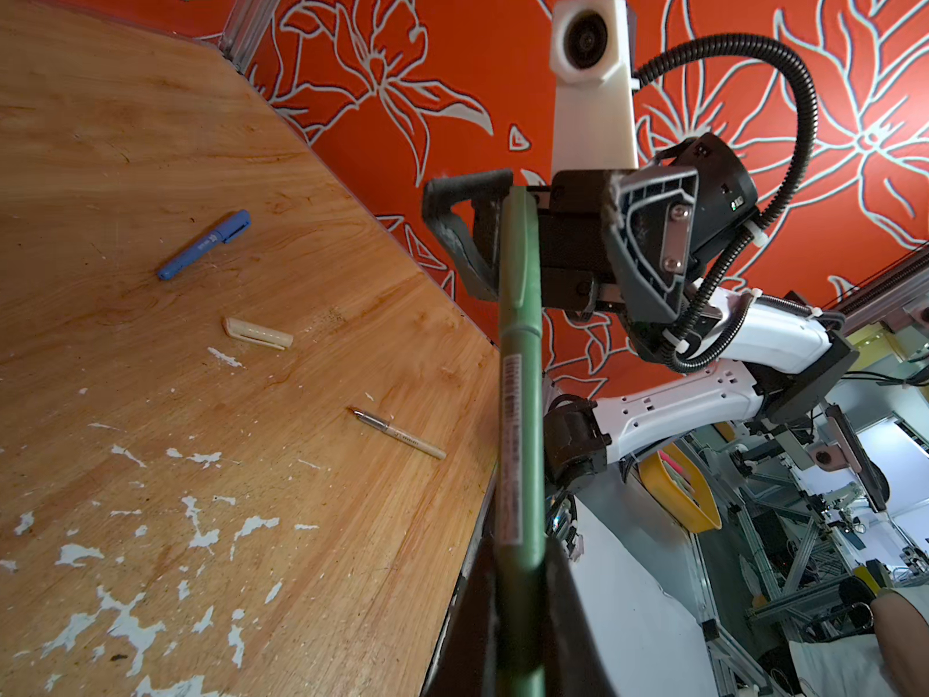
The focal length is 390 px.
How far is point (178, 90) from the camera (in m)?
0.500
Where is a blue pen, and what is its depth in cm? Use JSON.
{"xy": [236, 223], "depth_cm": 43.1}
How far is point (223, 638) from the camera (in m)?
0.246
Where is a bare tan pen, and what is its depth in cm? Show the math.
Position in the image: (364, 417)
Opposite edges: (349, 409), (444, 457)
Span in pixels = √((444 − 349)² + (457 − 409)²) = 106 px
Real span ≈ 12.1 cm
Depth = focal length × real span ÷ span in pixels = 390 × 12.1 ÷ 106 = 44.5 cm
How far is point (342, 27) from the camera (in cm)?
64.9
